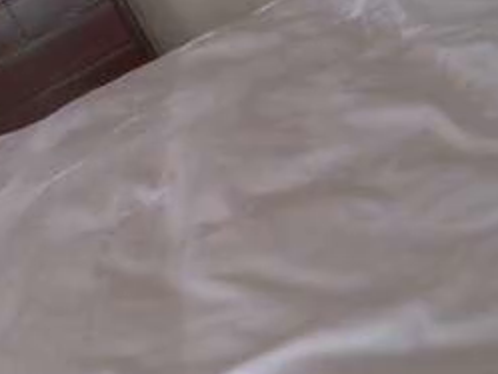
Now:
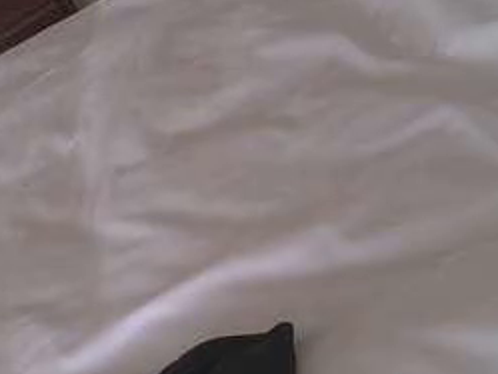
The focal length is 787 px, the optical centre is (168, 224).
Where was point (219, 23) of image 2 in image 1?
[306, 83]
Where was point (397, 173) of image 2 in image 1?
[491, 256]
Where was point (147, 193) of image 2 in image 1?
[232, 253]
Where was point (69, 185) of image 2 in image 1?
[153, 237]
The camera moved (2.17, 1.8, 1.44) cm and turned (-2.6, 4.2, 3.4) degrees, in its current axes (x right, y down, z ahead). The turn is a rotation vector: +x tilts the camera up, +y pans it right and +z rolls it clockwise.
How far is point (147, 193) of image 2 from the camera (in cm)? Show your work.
Match in image 1: (232, 253)
Lens distortion: small
Corrected for the turn = (232, 253) rotated by (2.6, -4.2, -3.4) degrees = (175, 215)
Shift in x = 175 - 147 = 28 px
Pixels from centre = 175 - 168 = 7 px
Depth = (focal length × move right - pixels from centre × move ahead) / shift = (787 × 2.17 - 7 × 1.44) / 28 = (1707.79 - 10.08) / 28 = 1697.71 / 28 = 60.6 cm
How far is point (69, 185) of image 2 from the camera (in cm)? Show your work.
Match in image 1: (153, 237)
Lens distortion: small
Corrected for the turn = (153, 237) rotated by (2.6, -4.2, -3.4) degrees = (95, 204)
Shift in x = 95 - 69 = 26 px
Pixels from centre = 95 - 168 = -73 px
Depth = (focal length × move right - pixels from centre × move ahead) / shift = (787 × 2.17 - (-73) × 1.44) / 26 = (1707.79 - (-105.12)) / 26 = 1812.91 / 26 = 69.7 cm
